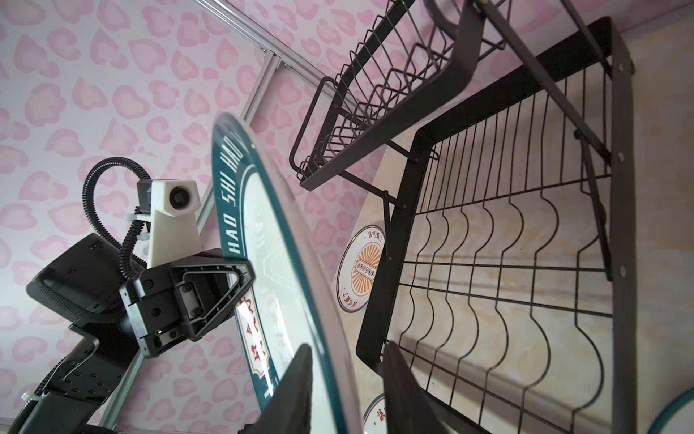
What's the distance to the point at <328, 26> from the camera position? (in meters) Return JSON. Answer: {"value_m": 0.533}
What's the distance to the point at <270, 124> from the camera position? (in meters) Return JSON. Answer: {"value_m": 0.697}
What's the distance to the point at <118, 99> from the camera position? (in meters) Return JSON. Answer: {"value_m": 0.570}
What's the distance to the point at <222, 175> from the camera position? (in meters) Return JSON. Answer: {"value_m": 0.168}
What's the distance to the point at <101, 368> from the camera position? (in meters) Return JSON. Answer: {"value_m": 0.251}
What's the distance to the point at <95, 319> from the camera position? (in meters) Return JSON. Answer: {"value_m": 0.238}
